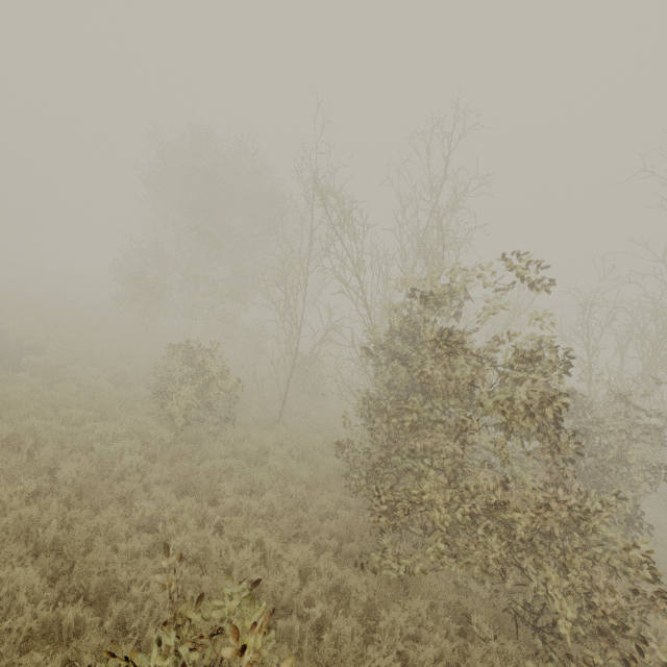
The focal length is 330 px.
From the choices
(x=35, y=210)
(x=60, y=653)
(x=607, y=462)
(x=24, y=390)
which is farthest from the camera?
(x=35, y=210)

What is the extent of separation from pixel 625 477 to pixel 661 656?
5.19m

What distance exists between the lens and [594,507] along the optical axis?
545cm

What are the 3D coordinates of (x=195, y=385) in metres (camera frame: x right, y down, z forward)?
(-4.46, 1.67, 10.77)

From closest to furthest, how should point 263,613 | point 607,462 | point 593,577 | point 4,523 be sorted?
point 263,613 < point 4,523 < point 593,577 < point 607,462

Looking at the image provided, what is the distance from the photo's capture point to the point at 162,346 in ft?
69.4

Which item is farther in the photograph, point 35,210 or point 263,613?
point 35,210

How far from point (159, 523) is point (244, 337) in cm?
1869

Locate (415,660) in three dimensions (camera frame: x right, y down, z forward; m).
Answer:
(1.27, 5.07, 5.18)

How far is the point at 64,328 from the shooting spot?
1792cm

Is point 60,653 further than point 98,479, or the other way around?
point 98,479

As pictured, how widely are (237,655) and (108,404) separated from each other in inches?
395

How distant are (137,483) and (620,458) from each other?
12019 millimetres

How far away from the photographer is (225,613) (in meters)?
2.60

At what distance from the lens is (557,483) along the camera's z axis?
6.31 meters

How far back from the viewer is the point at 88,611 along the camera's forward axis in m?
4.40

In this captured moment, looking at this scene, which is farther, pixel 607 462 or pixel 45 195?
pixel 45 195

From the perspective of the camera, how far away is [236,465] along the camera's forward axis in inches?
365

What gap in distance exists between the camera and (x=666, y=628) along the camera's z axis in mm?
7125

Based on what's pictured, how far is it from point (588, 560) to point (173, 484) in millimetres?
7891

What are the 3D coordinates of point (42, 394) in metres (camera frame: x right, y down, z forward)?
(-8.69, 1.82, 9.95)

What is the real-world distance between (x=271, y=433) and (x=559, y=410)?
30.7 ft
